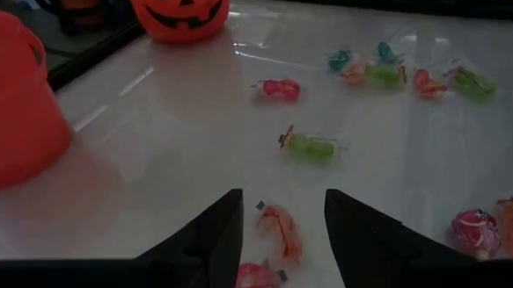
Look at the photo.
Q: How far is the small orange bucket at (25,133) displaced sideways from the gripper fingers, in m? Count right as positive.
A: -0.226
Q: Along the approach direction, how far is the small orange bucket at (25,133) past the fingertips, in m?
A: 0.151
